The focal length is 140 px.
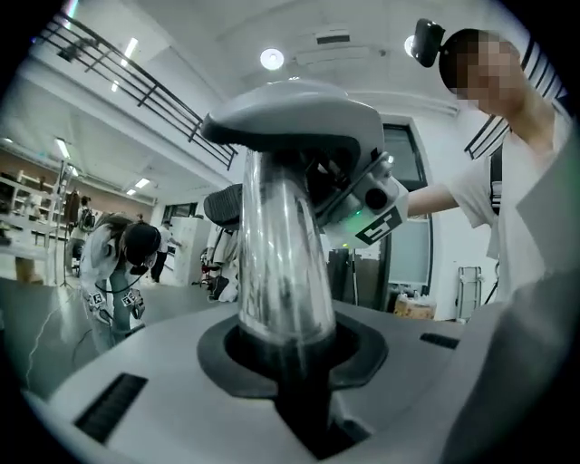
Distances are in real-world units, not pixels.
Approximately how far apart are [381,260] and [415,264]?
2.468ft

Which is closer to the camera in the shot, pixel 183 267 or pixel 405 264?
pixel 405 264

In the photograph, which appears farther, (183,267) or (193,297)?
(183,267)

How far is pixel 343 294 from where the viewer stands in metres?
2.446

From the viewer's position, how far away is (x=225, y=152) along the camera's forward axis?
3.338m

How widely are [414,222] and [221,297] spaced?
4053 mm

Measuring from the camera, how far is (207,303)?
2.049 meters

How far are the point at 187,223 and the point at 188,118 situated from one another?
263.0cm

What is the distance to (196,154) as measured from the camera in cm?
232.0

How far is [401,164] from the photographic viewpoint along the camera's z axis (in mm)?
2558

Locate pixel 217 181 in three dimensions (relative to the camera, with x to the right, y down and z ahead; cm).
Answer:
(-173.7, -116.8, 302.7)

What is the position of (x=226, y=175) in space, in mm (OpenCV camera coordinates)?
(-1607, -1401, 3232)

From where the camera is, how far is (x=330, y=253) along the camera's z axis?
2665 millimetres

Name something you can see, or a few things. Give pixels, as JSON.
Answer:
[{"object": "tube", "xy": [281, 264]}]

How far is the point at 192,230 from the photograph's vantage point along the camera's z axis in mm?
3122

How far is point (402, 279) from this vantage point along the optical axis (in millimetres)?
2125

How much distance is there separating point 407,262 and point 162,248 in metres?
5.340
